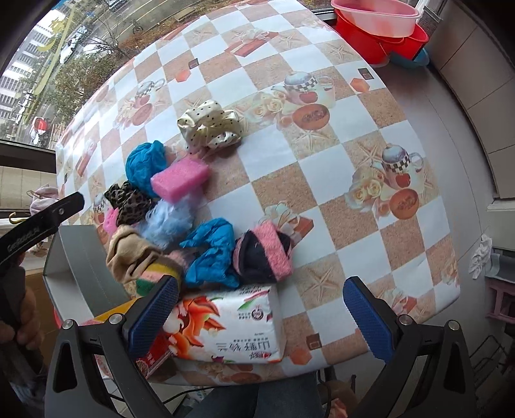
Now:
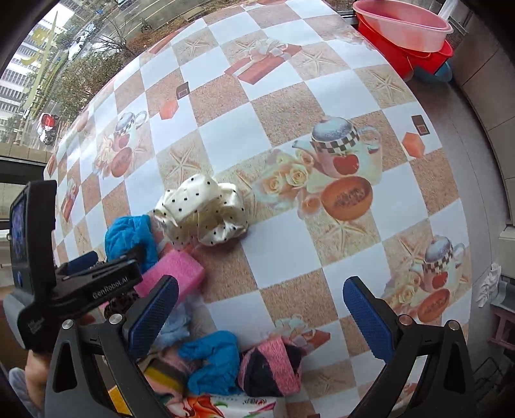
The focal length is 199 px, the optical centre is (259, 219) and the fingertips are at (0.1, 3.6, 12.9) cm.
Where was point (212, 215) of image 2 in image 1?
[217, 128]
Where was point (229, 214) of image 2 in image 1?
[229, 128]
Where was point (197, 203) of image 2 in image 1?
[209, 111]
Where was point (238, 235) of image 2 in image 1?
[235, 142]
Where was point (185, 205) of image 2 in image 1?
[202, 112]
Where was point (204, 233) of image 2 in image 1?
[211, 139]
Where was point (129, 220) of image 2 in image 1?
[148, 144]
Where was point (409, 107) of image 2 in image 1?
[356, 63]
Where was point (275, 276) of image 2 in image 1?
[262, 171]
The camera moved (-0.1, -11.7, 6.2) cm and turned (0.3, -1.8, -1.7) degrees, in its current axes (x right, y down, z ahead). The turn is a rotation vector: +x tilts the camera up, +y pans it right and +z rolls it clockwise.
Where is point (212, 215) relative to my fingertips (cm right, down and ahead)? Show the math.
In image 1: (217, 128)
Lens distortion: too large to triangulate
Estimated depth ≈ 16.6 cm
Right of the camera = (x - centre x) * depth / focal length = (212 - 259) * 16.6 / 199 = -3.9 cm
Down from the camera = (y - centre y) * depth / focal length = (215 - 219) * 16.6 / 199 = -0.3 cm
From the fingertips = (right, down, depth) - fingertips = (-3.9, -0.3, 16.6) - (0.1, 3.6, 12.9) = (-4.0, -3.9, 3.7) cm
Would the fingertips close on that exact spot? no
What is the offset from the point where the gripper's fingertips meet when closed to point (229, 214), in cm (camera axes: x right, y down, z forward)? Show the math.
In image 1: (229, 128)
Lens distortion: too large to triangulate
Estimated depth ≈ 17.1 cm
Right of the camera = (x - centre x) * depth / focal length = (229 - 259) * 17.1 / 199 = -2.6 cm
Down from the camera = (y - centre y) * depth / focal length = (214 - 219) * 17.1 / 199 = -0.4 cm
From the fingertips = (right, down, depth) - fingertips = (-2.6, -0.4, 17.1) - (0.1, 3.6, 12.9) = (-2.7, -4.0, 4.2) cm
Would the fingertips close on that exact spot? no
